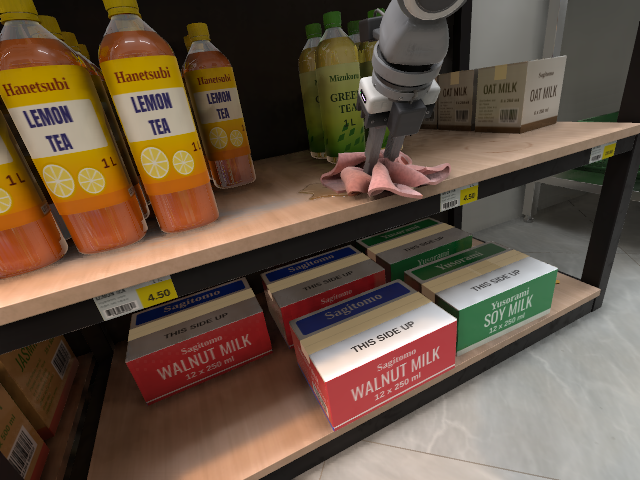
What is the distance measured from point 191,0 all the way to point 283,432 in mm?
849

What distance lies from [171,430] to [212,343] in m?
0.158

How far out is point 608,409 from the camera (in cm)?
58.6

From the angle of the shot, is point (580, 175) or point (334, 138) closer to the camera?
point (334, 138)

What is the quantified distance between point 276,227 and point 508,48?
44.57 inches

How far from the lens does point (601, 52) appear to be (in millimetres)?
1229

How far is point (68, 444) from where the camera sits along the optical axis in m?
0.590

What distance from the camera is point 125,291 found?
1.118 ft

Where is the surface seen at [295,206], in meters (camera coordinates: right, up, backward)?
(-0.033, 0.045, -0.441)

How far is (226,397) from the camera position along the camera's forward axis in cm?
63.1

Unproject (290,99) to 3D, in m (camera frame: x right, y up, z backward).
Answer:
(-0.074, 0.351, -0.814)

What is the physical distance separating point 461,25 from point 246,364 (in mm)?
1051

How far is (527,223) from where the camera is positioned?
1.300 meters

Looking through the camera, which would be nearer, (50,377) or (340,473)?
(340,473)

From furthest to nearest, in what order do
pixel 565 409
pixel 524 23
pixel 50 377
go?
1. pixel 524 23
2. pixel 50 377
3. pixel 565 409

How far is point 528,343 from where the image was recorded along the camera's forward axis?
0.731 meters

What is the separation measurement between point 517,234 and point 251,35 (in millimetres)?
1116

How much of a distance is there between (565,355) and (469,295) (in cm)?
28.9

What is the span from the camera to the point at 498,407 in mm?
618

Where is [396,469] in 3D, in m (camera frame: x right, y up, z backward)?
(0.128, -0.383, -0.543)

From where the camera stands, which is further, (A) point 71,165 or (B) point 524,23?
(B) point 524,23

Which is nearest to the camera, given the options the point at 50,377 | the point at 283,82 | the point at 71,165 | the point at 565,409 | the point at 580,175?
the point at 71,165

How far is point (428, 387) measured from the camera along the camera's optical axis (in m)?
0.609
